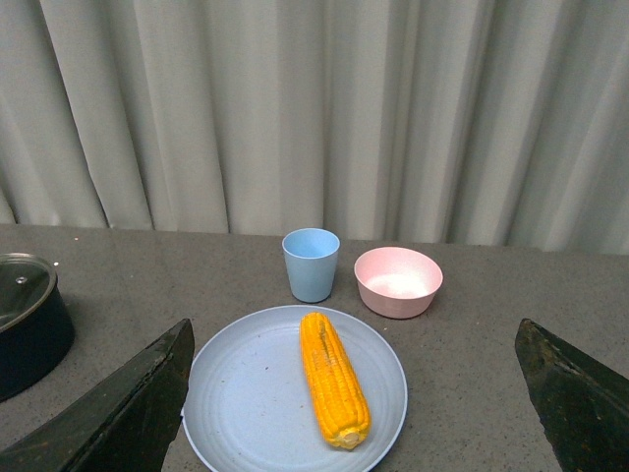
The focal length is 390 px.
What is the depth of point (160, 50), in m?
0.54
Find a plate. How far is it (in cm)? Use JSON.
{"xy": [246, 402], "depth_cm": 40.6}
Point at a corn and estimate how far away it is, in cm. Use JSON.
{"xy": [334, 379], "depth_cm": 37.3}
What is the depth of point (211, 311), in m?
0.54
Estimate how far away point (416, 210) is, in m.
0.70
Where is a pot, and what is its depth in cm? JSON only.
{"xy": [28, 334], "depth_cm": 40.7}
